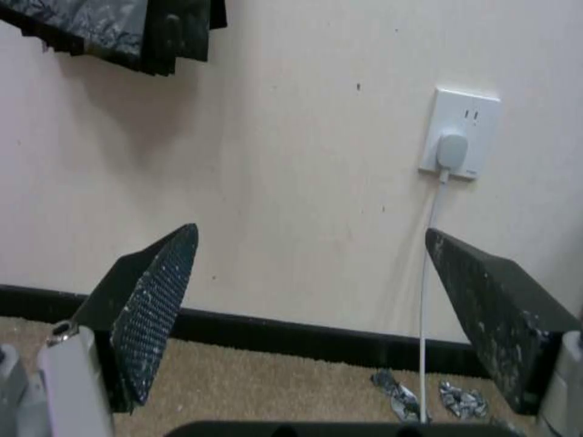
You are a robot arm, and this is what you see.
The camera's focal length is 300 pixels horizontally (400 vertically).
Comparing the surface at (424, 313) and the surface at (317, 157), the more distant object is the surface at (424, 313).
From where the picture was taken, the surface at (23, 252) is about 532 mm away.
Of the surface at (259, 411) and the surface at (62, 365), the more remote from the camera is the surface at (259, 411).
